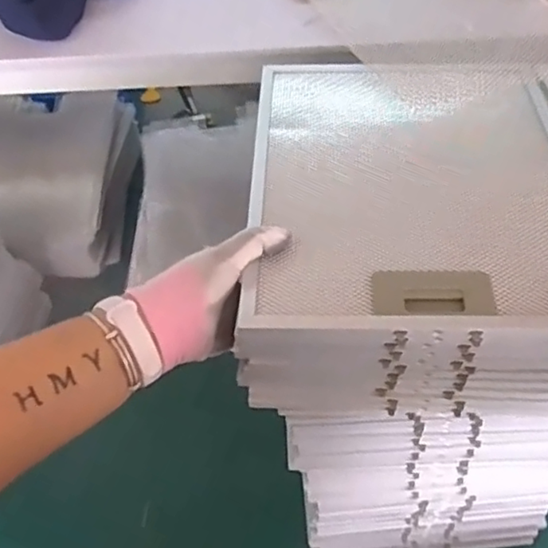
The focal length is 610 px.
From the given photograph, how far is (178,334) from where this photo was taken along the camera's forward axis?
1.455ft

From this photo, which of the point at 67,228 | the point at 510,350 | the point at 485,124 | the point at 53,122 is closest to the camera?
the point at 510,350

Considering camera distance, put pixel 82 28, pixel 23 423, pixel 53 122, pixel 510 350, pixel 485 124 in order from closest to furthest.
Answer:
pixel 23 423, pixel 510 350, pixel 485 124, pixel 82 28, pixel 53 122

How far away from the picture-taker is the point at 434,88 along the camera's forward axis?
0.605 m

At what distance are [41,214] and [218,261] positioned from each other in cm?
63.3

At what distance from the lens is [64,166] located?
103.3 cm

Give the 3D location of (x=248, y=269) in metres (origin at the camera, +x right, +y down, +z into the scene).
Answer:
(-0.019, -0.003, 0.463)

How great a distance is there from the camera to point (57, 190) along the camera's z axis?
1.011 m

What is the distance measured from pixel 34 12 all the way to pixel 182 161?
399mm

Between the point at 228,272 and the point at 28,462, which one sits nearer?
the point at 28,462

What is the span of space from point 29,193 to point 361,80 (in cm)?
62.8

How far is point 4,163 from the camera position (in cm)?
104.9

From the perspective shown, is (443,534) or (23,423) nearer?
(23,423)

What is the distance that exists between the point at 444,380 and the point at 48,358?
0.282 m

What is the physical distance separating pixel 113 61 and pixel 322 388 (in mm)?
427

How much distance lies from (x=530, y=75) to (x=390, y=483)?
443mm

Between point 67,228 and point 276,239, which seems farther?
point 67,228

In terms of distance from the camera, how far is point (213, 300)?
448 mm

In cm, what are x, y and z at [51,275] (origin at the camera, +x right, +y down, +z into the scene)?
(-34.7, 0.2, 96.9)

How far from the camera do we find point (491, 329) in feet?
1.375

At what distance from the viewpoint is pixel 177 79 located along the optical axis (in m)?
0.687

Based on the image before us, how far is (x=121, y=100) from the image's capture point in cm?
110.5

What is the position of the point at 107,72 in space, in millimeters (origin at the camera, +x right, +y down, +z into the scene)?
(-187, -225, 687)
